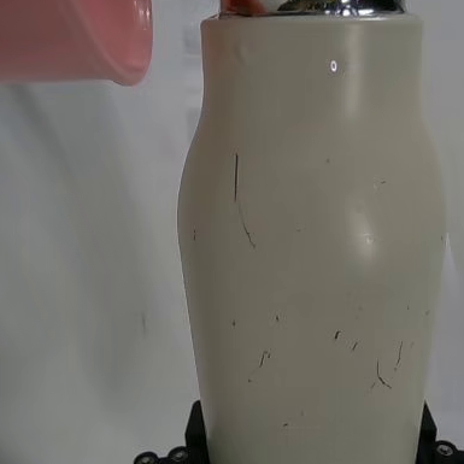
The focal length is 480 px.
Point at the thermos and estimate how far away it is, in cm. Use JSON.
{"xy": [311, 265], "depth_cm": 10.2}
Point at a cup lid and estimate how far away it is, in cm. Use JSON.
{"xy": [23, 24], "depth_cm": 7.9}
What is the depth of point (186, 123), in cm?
58.3
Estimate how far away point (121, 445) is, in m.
0.28
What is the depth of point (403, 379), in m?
0.12
